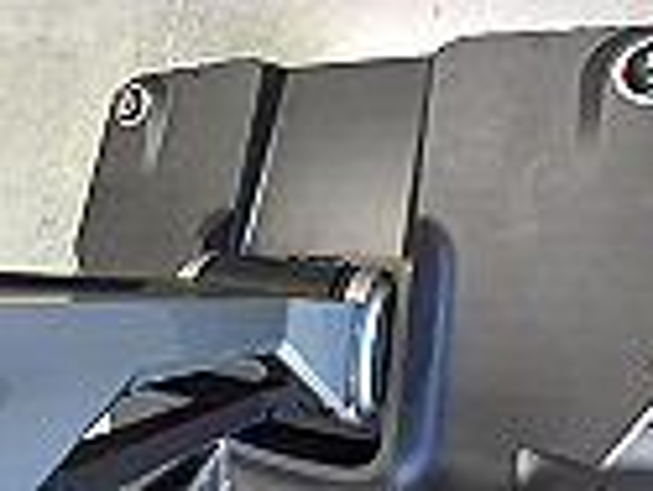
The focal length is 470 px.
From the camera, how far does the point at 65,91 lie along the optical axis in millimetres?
1015

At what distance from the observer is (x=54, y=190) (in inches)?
39.06

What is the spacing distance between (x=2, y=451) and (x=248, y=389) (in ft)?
0.518

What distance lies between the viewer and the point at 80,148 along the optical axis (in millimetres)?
981

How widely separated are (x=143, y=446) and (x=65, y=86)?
1.055 metres

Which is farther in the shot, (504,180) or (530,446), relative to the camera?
(504,180)

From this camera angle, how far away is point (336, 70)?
0.556 meters

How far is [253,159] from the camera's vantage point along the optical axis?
20.48 inches

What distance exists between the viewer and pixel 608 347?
35.6 cm

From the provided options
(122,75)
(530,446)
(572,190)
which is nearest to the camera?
(530,446)

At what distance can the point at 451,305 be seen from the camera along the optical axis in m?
0.390

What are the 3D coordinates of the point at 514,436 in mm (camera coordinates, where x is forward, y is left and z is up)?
(357, -140, -143)

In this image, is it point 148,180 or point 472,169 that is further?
point 148,180

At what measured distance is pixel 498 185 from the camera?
0.406 meters

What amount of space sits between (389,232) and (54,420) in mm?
351

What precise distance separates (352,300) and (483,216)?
0.485ft

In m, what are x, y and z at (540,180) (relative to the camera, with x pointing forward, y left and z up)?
(0.397, -0.177, 0.054)

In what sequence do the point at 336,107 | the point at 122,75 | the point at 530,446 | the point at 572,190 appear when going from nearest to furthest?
the point at 530,446
the point at 572,190
the point at 336,107
the point at 122,75

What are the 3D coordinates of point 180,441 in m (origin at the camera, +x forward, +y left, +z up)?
(0.215, 0.068, -0.091)

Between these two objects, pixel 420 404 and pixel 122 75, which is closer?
pixel 420 404

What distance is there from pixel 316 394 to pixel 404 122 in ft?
0.998

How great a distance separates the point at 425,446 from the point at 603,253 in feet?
0.665

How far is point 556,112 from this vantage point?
0.405 m
